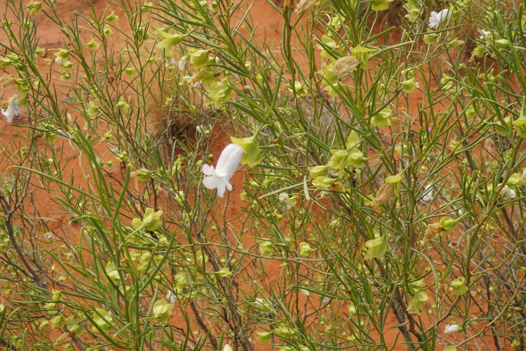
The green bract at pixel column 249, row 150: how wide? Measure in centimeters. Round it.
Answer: Approx. 1 centimetre.
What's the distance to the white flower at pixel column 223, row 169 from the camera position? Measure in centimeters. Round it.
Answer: Approx. 27 centimetres.
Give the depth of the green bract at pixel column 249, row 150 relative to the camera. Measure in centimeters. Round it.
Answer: Approx. 26 centimetres.
